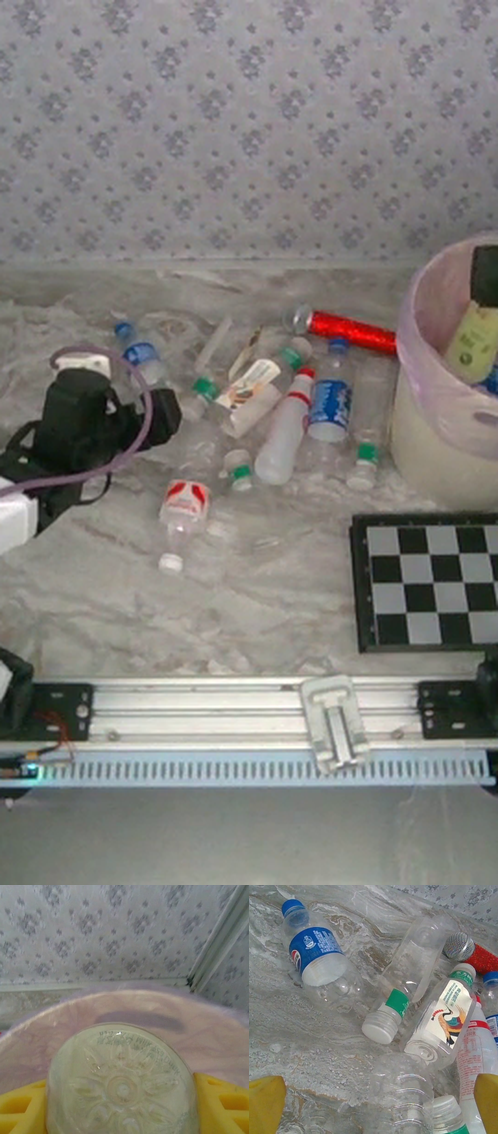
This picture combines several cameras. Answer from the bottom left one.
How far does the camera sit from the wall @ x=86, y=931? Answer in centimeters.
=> 43.4 cm
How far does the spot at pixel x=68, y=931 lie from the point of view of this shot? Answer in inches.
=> 16.8 in
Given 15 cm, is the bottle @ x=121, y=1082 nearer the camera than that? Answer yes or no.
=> yes
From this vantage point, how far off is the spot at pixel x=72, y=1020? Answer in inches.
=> 6.5 in
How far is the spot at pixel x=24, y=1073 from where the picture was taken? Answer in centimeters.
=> 15.9 cm
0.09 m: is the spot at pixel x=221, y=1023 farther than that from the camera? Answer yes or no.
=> yes
